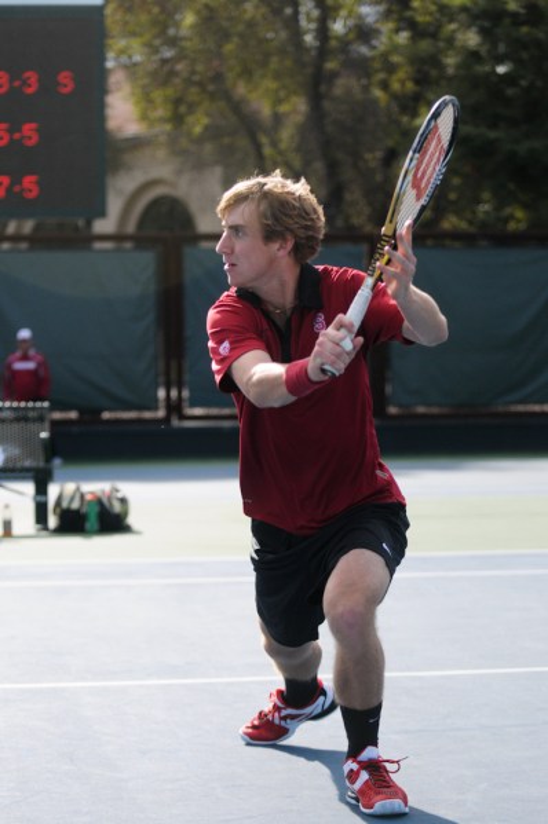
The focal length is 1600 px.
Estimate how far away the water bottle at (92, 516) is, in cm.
1115.6
